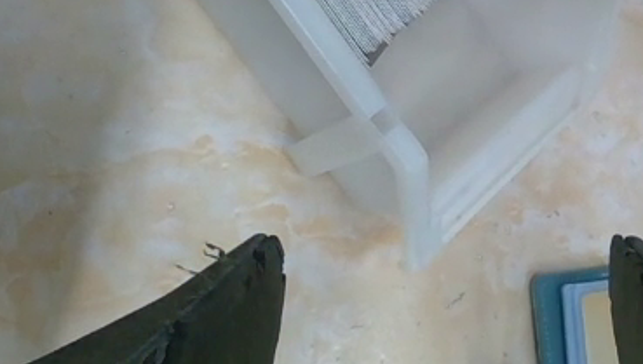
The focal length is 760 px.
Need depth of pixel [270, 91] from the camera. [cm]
roughly 29.6 cm
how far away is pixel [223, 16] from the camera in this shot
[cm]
roughly 28.6 cm
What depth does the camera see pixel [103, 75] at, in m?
roughly 0.278 m
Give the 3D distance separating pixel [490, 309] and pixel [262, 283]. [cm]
roughly 20.4 cm
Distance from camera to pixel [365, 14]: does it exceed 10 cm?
yes
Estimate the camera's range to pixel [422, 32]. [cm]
roughly 32.2 cm
